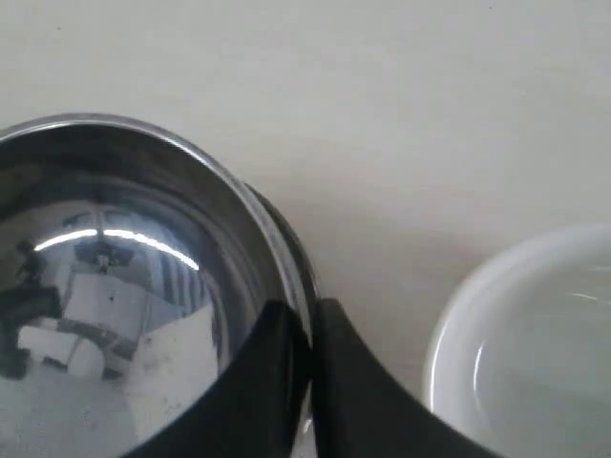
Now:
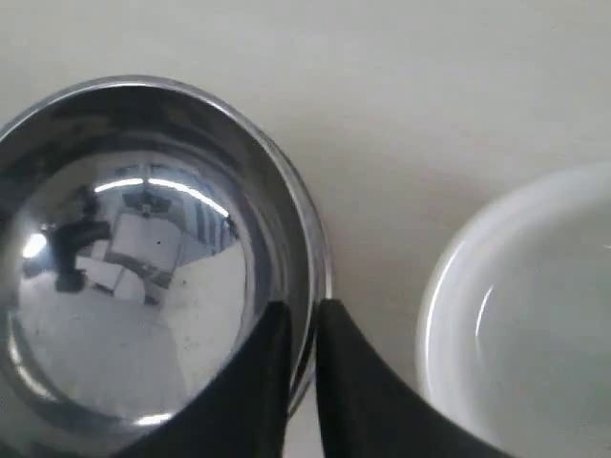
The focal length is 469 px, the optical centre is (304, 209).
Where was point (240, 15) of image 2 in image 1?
[232, 89]
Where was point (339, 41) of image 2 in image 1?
[327, 111]
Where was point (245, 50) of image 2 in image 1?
[239, 120]
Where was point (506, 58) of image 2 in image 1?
[482, 123]
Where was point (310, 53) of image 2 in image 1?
[301, 123]
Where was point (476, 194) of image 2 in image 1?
[465, 250]
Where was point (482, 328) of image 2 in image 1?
[480, 381]
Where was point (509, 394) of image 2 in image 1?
[510, 446]
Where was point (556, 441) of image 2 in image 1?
out of view
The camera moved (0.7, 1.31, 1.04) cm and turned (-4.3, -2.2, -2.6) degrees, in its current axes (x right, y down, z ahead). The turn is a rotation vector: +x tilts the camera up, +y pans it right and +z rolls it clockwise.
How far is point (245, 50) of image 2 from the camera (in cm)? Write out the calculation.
In image 1: (239, 120)
Lens distortion: small
Corrected for the turn = (239, 120) rotated by (4.3, 2.2, 2.6) degrees = (261, 81)
Shift in y = 81 - 50 = 31 px
Pixels from centre = 81 - 209 = -128 px
Depth = (focal length * move down - pixels from centre * move ahead) / shift = (469 * 1.31 - (-128) * 1.04) / 31 = (614.39 - (-133.12)) / 31 = 747.51 / 31 = 24.1 cm
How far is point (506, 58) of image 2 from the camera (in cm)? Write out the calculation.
In image 1: (482, 123)
Lens distortion: small
Corrected for the turn = (482, 123) rotated by (4.3, 2.2, 2.6) degrees = (511, 93)
Shift in y = 93 - 58 = 35 px
Pixels from centre = 93 - 209 = -116 px
Depth = (focal length * move down - pixels from centre * move ahead) / shift = (469 * 1.31 - (-116) * 1.04) / 35 = (614.39 - (-120.64)) / 35 = 735.03 / 35 = 21.0 cm
